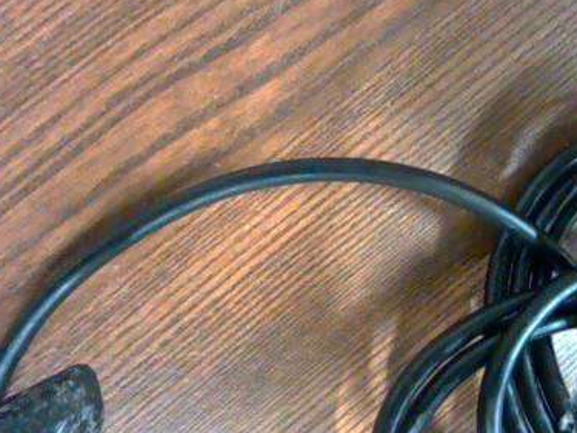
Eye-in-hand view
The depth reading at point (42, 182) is 13.2 cm.
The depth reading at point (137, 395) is 13.5 cm.
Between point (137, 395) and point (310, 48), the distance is 10.1 cm.
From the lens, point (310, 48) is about 13.2 cm away.
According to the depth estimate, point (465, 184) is 12.4 cm from the camera.
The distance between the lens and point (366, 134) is 13.3 cm.
